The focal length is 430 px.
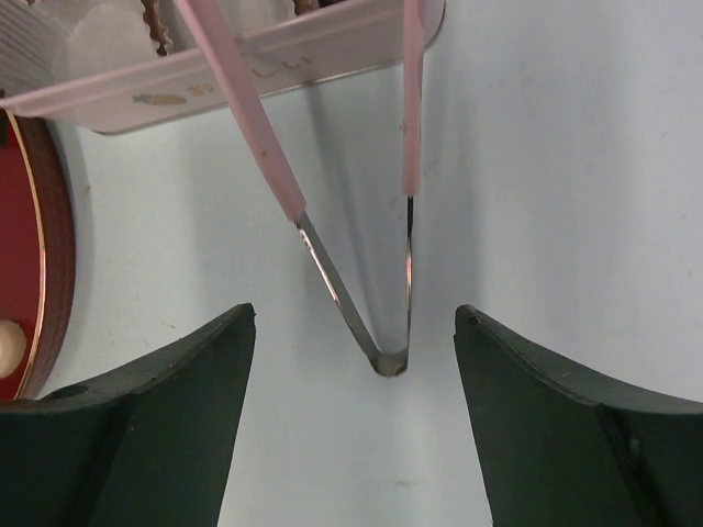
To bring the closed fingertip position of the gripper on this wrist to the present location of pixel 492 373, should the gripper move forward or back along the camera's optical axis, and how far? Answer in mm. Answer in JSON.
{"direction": "back", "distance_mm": 40}

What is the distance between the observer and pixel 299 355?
20.7 cm

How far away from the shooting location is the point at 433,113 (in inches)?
7.28

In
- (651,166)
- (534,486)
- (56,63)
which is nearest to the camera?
(534,486)

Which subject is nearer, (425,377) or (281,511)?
(425,377)

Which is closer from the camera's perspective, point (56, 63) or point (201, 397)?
point (201, 397)

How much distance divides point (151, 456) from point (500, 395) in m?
0.077

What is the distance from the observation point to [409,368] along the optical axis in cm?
19.9

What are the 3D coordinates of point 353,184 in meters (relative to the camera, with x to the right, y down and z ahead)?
(-0.002, -0.037, 0.194)

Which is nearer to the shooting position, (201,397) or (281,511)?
(201,397)

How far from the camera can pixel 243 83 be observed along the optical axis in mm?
131

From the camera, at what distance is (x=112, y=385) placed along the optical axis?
8.0 cm

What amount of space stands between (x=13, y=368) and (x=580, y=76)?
31.0 centimetres

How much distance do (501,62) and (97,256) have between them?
214 mm

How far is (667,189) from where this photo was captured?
0.568 feet

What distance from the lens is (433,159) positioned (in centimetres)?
18.7

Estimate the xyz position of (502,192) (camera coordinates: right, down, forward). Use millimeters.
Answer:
(63, -32, 184)

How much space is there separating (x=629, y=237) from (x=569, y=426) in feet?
0.456

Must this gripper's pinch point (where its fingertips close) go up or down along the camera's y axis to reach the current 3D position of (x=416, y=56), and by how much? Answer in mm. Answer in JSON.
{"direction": "up", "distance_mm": 79}

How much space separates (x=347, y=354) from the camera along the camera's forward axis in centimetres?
20.3

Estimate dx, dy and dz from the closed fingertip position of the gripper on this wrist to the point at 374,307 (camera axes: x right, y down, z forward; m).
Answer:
(0.009, 0.002, 0.049)

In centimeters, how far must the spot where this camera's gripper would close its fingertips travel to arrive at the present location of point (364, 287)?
5.0

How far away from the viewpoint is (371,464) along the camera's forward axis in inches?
8.19

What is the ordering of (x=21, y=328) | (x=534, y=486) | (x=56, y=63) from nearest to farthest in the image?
1. (x=534, y=486)
2. (x=56, y=63)
3. (x=21, y=328)

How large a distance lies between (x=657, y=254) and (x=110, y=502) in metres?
0.202

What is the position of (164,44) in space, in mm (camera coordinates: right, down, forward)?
(-78, -90, 172)

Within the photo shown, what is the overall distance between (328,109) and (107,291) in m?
0.146
